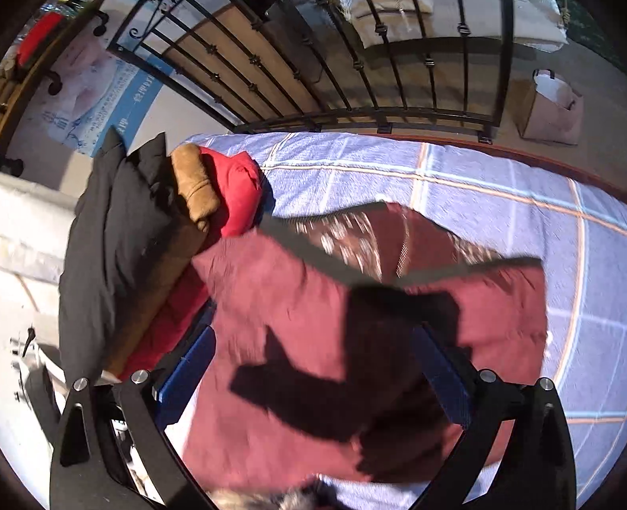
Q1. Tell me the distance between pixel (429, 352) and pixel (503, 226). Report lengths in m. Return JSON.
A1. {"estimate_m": 0.264}

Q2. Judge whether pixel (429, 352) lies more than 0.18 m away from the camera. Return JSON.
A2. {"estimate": false}

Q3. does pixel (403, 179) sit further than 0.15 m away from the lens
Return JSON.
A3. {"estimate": true}

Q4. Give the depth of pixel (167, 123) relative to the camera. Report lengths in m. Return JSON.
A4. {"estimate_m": 0.902}

